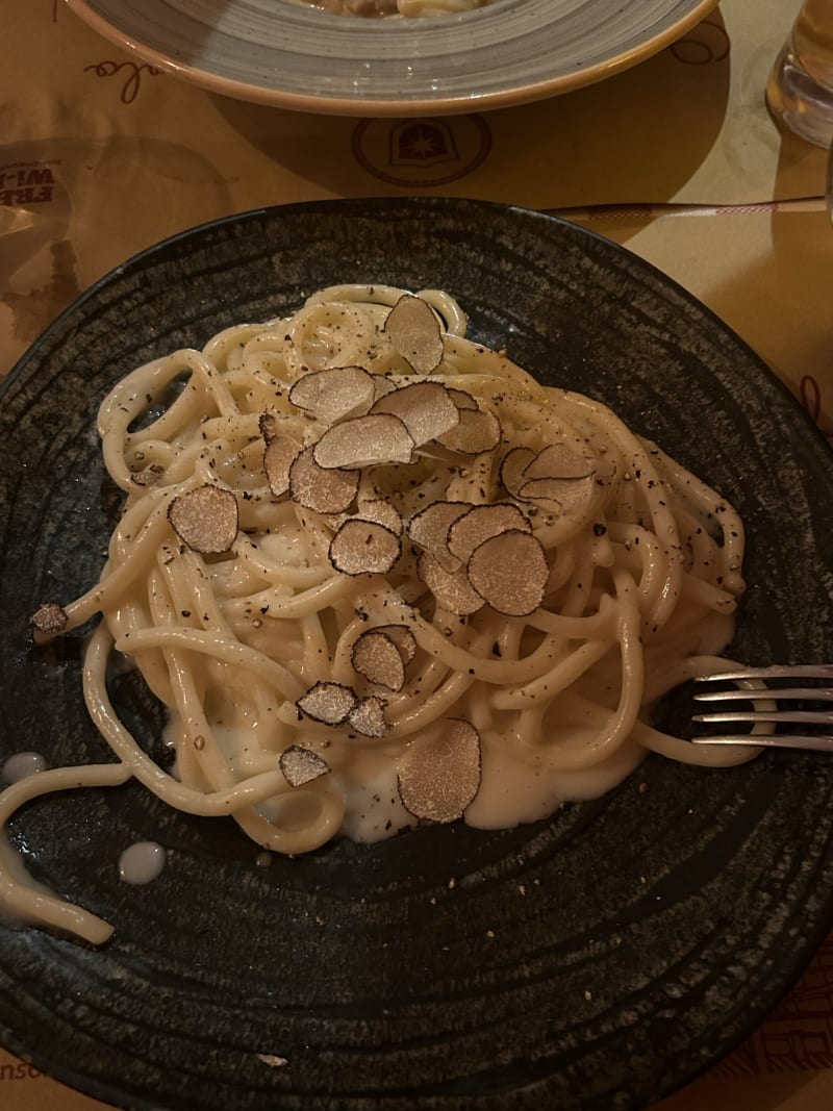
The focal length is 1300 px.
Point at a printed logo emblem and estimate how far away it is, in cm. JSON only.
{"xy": [421, 149], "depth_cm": 50.8}
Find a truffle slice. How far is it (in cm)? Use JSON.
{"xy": [442, 773], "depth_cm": 37.7}
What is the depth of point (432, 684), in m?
0.391
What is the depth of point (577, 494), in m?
0.389
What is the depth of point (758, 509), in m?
0.404
